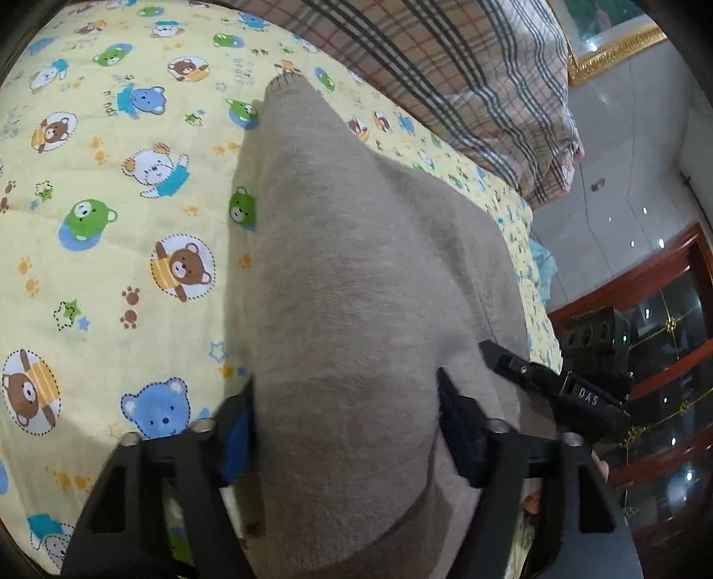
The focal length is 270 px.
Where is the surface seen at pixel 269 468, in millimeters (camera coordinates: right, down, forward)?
(-28, 58, 78)

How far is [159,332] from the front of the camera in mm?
82

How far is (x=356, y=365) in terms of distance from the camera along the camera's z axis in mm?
79

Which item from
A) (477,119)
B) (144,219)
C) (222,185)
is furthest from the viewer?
(477,119)

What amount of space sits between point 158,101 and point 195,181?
0.197 ft

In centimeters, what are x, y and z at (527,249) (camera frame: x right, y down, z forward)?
(39.0, -11.0, 51.3)

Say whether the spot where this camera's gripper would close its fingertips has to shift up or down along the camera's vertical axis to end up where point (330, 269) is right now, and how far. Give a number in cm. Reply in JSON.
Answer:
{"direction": "up", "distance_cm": 4.4}

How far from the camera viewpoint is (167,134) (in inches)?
3.76

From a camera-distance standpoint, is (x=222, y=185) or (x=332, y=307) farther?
(x=222, y=185)

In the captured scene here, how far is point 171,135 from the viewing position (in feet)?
0.318

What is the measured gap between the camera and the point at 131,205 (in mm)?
79

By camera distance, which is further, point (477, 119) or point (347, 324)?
point (477, 119)

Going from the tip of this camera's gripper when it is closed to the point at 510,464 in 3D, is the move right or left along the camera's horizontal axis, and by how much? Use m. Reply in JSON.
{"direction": "right", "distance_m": 0.042}

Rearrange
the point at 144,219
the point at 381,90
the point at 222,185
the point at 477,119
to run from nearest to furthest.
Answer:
the point at 144,219
the point at 222,185
the point at 381,90
the point at 477,119

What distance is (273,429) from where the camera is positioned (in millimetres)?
81

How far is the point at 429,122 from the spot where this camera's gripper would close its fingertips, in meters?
0.355

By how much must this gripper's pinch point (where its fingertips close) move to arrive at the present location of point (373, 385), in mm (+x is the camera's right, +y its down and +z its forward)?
(7, -10, -53)

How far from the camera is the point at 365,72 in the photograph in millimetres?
239

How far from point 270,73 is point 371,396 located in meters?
0.216

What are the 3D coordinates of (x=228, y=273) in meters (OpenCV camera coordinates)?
(-0.053, -0.011, 0.110)

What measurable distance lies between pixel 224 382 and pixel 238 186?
0.307 feet

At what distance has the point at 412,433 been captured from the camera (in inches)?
3.09

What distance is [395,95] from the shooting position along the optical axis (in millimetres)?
271

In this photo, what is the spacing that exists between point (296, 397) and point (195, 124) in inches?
5.58

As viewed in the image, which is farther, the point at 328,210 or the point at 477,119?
the point at 477,119

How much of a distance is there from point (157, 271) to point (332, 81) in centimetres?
22.9

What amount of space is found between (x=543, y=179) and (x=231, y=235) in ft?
2.296
